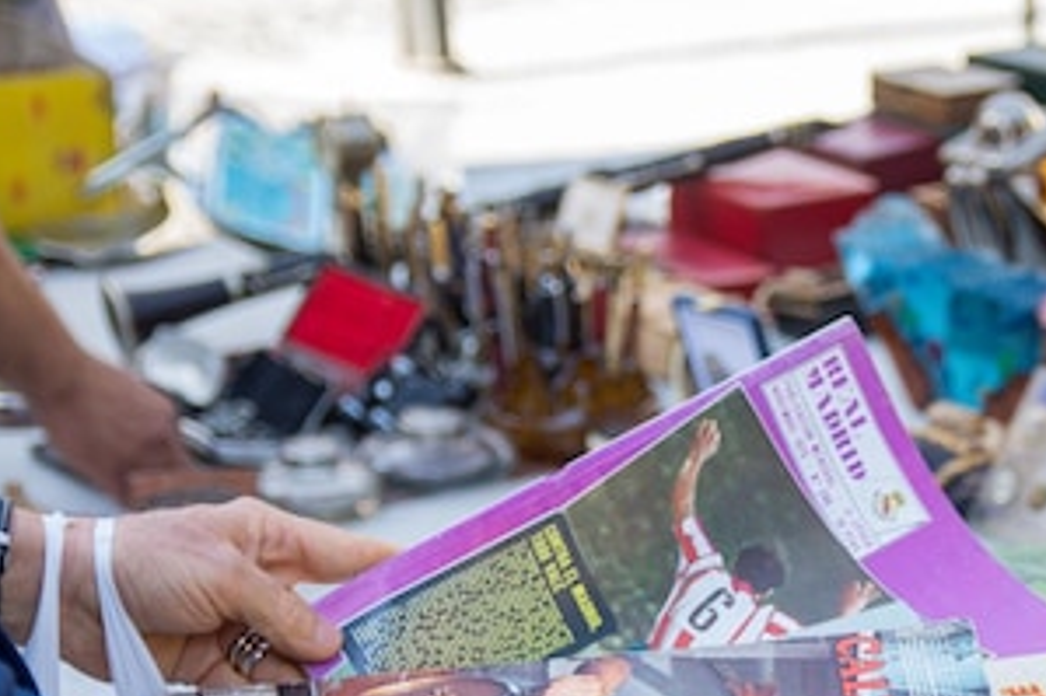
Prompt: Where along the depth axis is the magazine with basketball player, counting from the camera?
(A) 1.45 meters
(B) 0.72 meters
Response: (A)

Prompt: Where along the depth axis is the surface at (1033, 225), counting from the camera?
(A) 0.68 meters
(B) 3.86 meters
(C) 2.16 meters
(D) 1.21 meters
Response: (C)

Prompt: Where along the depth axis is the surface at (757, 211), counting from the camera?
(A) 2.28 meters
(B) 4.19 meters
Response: (A)

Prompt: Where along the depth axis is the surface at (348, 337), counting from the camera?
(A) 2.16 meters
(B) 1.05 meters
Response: (A)

